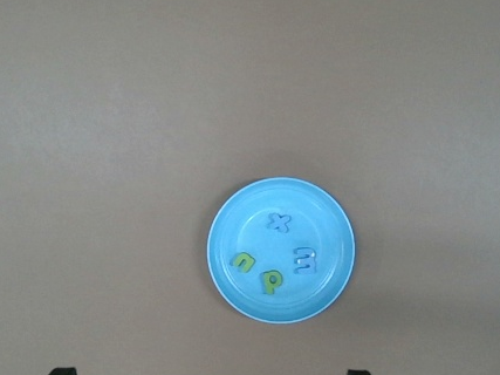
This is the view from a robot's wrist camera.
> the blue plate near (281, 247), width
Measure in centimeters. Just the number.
20.1
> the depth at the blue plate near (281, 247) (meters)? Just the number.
0.637
